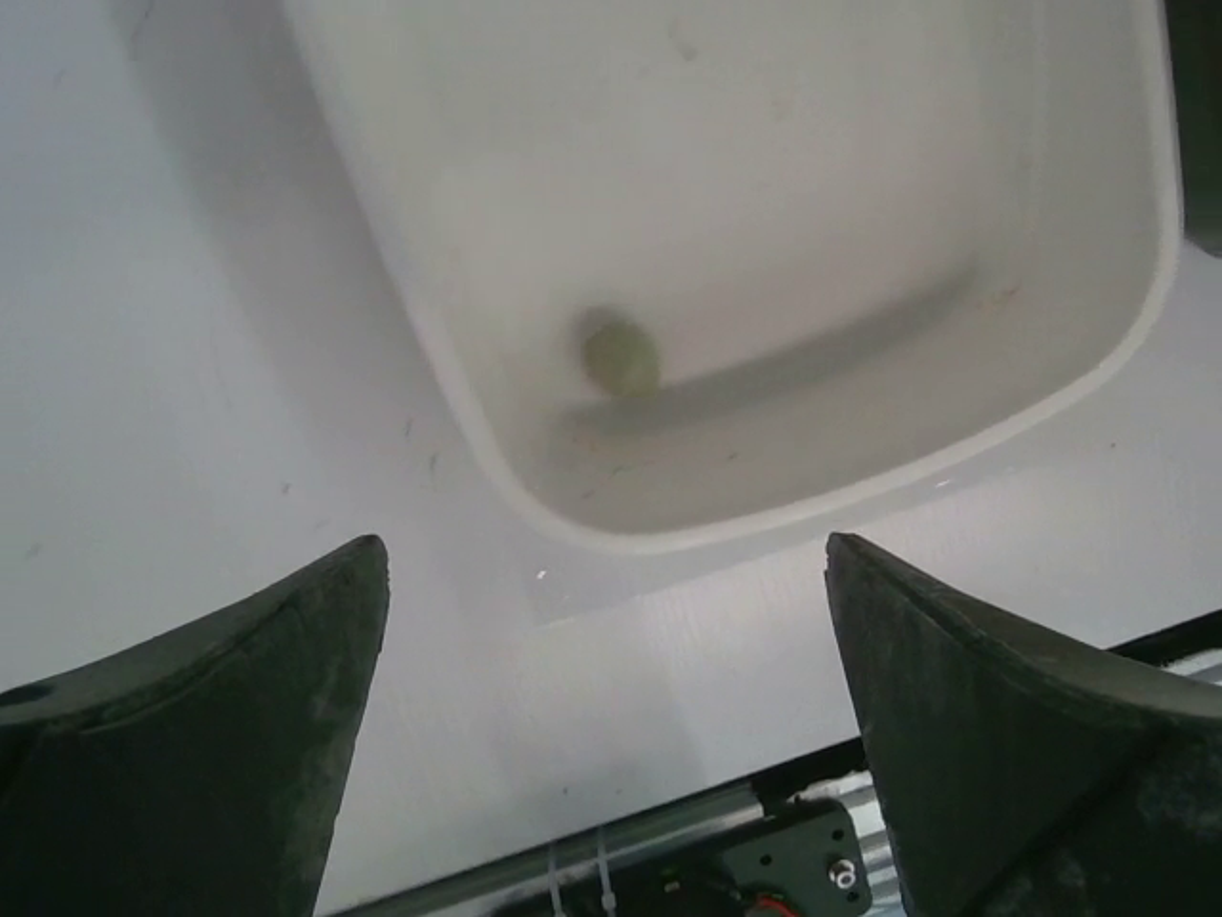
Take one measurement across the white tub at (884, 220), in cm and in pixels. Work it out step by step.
Real size ≈ 28.1 cm
Edges: (394, 276), (1169, 276)
Size in the image = 1169 - 394 = 775 px
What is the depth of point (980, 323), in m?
0.340
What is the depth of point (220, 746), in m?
0.086
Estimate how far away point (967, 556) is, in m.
0.375
